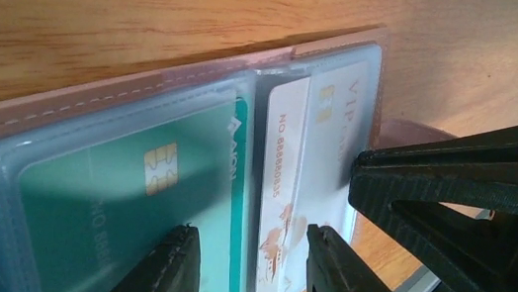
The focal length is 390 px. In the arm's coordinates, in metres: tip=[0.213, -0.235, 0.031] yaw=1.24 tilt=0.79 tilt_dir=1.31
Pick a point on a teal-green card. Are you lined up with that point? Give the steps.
Teal-green card: pixel (101, 202)
Where the gripper would land if lowered straight down: (220, 223)
Error right in the picture ≈ -0.030 m
Error up in the picture ≈ 0.022 m
Picture right, in the arm's axes = (cos(yaw), sin(yaw)) = (cos(1.24), sin(1.24)) = (0.325, 0.946)
Picture up, in the arm's axes = (-sin(yaw), cos(yaw)) = (-0.946, 0.325)
Move = error right × picture right + error up × picture up = -0.030 × (0.325, 0.946) + 0.022 × (-0.946, 0.325) = (-0.031, -0.021) m
Target = tip + move = (0.213, -0.235) + (-0.031, -0.021) = (0.182, -0.256) m
Distance to move = √((-0.031)² + (-0.021)²) = 0.037 m
Lined up (within 0.02 m)? 0.037 ≥ 0.02, so no
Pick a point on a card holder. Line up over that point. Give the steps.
Card holder: pixel (63, 182)
Where the gripper would land if lowered straight down: (220, 223)
Error right in the picture ≈ -0.035 m
Error up in the picture ≈ 0.029 m
Picture right, in the arm's axes = (cos(yaw), sin(yaw)) = (cos(1.24), sin(1.24)) = (0.325, 0.946)
Picture up, in the arm's axes = (-sin(yaw), cos(yaw)) = (-0.946, 0.325)
Move = error right × picture right + error up × picture up = -0.035 × (0.325, 0.946) + 0.029 × (-0.946, 0.325) = (-0.039, -0.024) m
Target = tip + move = (0.213, -0.235) + (-0.039, -0.024) = (0.174, -0.259) m
Distance to move = √((-0.039)² + (-0.024)²) = 0.046 m
Lined up to begin with (within 0.02 m)? 0.046 ≥ 0.02, so no
